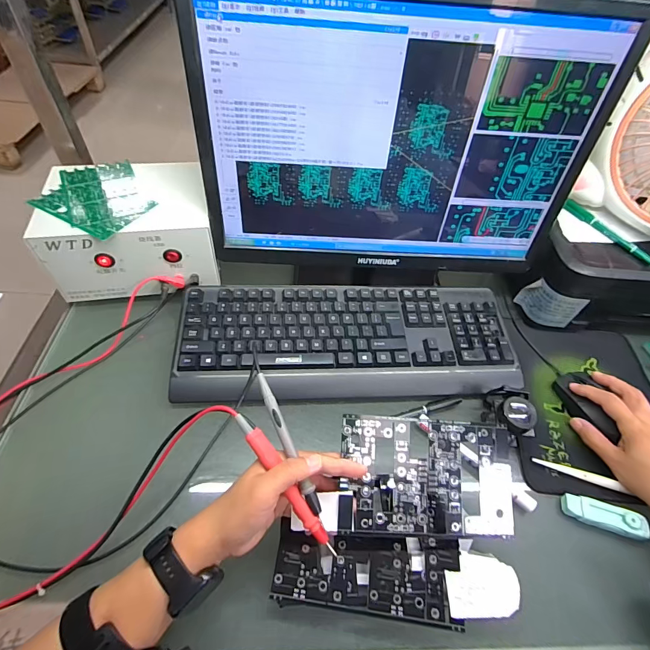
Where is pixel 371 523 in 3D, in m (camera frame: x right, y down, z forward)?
(0.041, 0.178, 0.336)

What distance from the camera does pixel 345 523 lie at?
335 mm

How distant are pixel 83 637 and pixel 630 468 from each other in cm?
51.8

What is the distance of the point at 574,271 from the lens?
18.42 inches

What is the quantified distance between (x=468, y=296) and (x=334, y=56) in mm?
339

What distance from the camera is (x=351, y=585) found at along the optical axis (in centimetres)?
32.9

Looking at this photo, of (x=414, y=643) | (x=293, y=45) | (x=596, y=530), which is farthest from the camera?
(x=596, y=530)

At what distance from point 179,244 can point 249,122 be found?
6.78 inches

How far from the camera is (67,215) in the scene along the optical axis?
450 mm

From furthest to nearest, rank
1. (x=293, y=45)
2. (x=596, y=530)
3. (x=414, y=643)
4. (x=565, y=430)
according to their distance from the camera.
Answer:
(x=565, y=430)
(x=596, y=530)
(x=293, y=45)
(x=414, y=643)

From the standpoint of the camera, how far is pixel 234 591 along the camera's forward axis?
34.1cm

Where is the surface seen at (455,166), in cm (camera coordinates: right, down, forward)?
(15.1, -18.4, 43.3)

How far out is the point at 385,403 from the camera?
0.47 m

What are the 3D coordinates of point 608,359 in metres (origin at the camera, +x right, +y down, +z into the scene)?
(0.430, 0.053, 0.569)

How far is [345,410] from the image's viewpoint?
45.3cm

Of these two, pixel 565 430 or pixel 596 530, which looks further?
pixel 565 430

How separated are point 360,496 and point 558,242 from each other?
407mm

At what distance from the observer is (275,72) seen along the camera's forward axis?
366mm

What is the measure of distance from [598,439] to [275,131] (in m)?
0.50

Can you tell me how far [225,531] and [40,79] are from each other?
1.802ft

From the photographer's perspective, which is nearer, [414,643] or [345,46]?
[414,643]

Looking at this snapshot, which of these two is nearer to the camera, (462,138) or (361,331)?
(462,138)

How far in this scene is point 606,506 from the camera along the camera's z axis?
39.1cm
